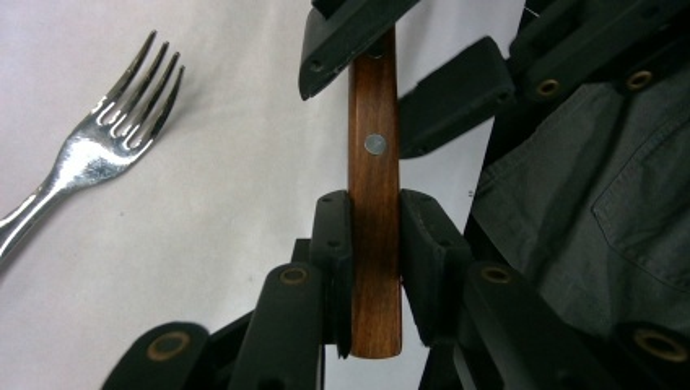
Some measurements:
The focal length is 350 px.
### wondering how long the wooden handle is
75 mm.

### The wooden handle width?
12 mm.

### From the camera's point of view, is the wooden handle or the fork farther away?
The fork.

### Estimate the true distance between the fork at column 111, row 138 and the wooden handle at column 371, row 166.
108 mm.

